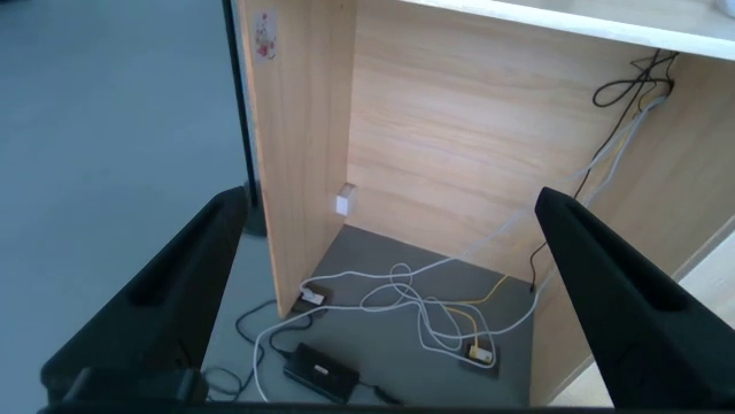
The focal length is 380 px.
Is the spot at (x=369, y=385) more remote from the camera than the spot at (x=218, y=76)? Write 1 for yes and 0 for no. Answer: 0
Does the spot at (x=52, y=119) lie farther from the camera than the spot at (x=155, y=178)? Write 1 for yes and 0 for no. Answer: 1
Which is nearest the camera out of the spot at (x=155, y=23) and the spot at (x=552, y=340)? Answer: spot at (x=552, y=340)
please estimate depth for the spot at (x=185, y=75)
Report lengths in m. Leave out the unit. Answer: 2.36
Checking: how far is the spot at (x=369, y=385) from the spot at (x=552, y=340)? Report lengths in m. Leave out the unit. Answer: 0.54
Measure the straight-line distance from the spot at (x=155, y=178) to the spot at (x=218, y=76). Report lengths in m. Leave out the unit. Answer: 0.95
